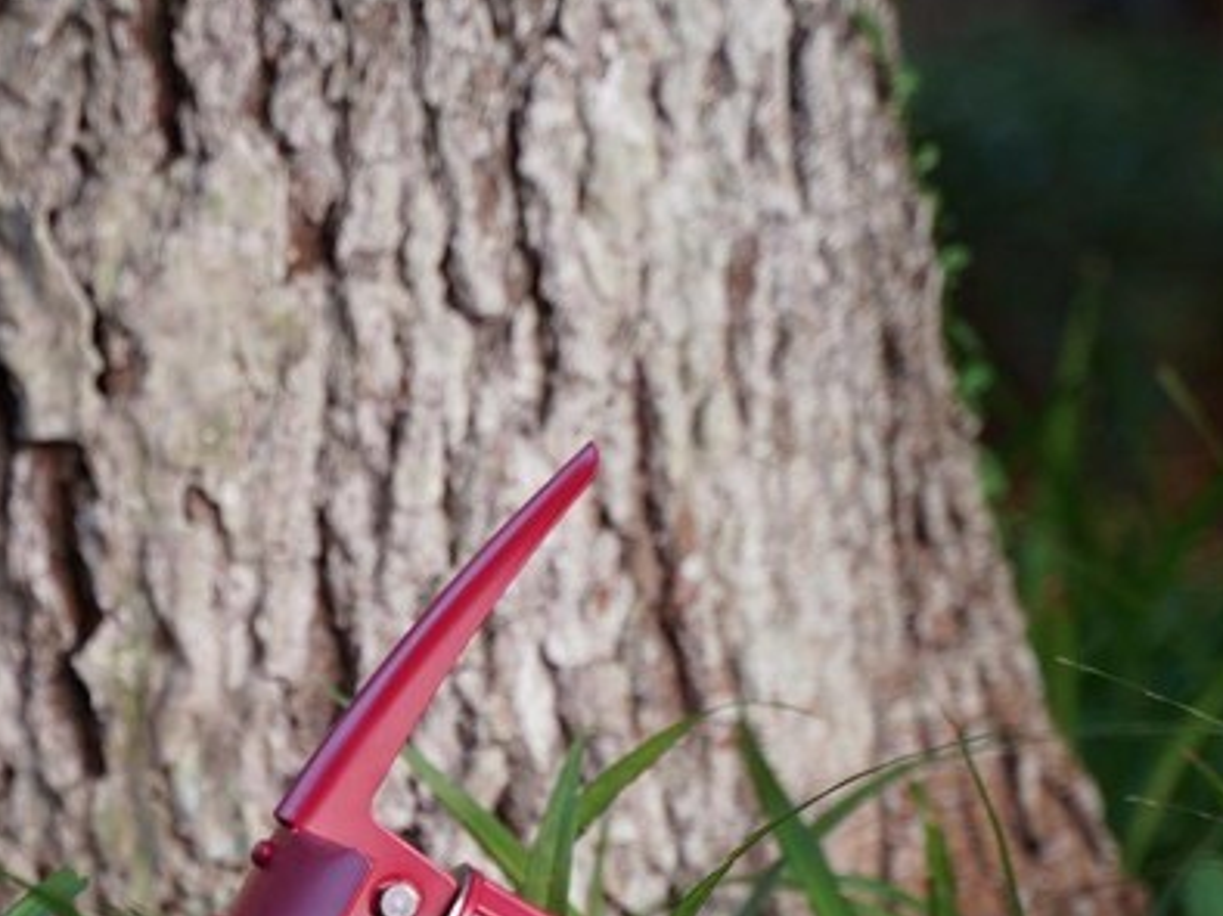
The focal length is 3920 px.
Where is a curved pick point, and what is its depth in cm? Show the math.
Pixel: (420, 666)
Endpoints: (302, 824), (591, 442)
Span in the image = √((591 − 302)² + (824 − 442)²) = 479 px
Real span ≈ 12.1 cm
Distance = focal length × real span ÷ span in the image = 3920 × 12.1 ÷ 479 = 99.0 cm
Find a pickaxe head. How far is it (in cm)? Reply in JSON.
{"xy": [324, 877], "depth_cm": 99.2}
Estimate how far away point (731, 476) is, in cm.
122.4
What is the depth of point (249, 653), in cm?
118.5
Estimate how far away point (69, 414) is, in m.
1.173
